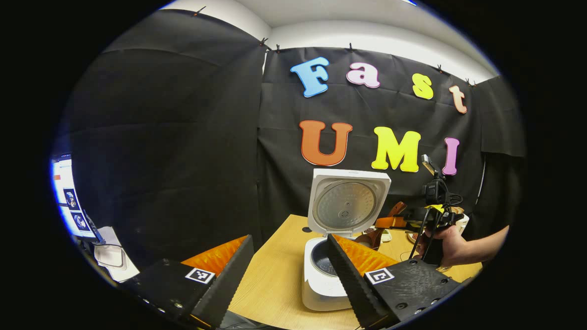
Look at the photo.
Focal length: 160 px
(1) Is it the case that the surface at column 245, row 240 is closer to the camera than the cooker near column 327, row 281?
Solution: yes
